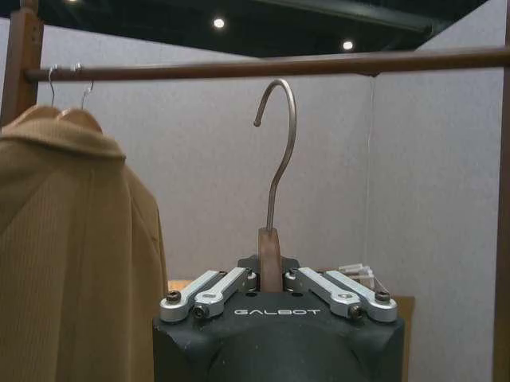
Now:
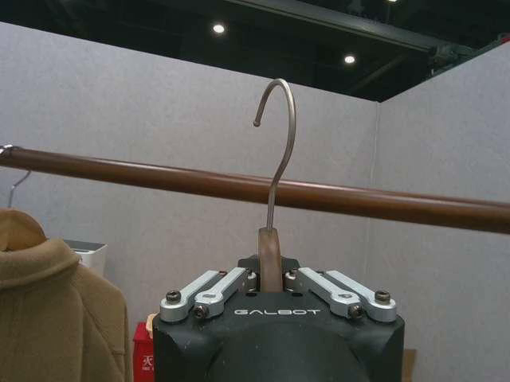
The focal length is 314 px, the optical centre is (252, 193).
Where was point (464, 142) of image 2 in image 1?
[445, 100]
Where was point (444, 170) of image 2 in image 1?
[428, 128]
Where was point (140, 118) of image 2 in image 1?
[151, 103]
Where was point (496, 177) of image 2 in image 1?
[472, 127]
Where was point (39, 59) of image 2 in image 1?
[59, 53]
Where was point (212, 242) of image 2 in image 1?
[222, 215]
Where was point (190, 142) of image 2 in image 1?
[197, 123]
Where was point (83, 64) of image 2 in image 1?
[98, 56]
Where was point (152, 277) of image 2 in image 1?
[168, 249]
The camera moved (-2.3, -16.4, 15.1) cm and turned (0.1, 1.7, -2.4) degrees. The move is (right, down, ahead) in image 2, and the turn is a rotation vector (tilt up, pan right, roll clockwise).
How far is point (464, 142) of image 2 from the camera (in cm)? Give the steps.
Match in image 1: (445, 100)
Lens distortion: small
With the camera's turn undone = (445, 100) rotated by (-0.1, -1.7, 2.4) degrees = (436, 110)
Disparity in y = 110 - 142 = -32 px
Pixels from centre = 110 - 193 = -83 px
Depth = (focal length · move down - pixels from centre · move ahead) / disparity = (314 · (-16.4) - (-83) · 15.1) / (-32) = (-5149.6 - (-1253.3)) / (-32) = -3896.3 / (-32) = 121.8 cm
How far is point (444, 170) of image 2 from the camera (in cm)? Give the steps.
Match in image 1: (428, 128)
Lens distortion: small
With the camera's turn undone = (428, 128) rotated by (-0.1, -1.7, 2.4) degrees = (418, 137)
Disparity in y = 137 - 170 = -33 px
Pixels from centre = 137 - 193 = -56 px
Depth = (focal length · move down - pixels from centre · move ahead) / disparity = (314 · (-16.4) - (-56) · 15.1) / (-33) = (-5149.6 - (-845.6)) / (-33) = -4304 / (-33) = 130.4 cm
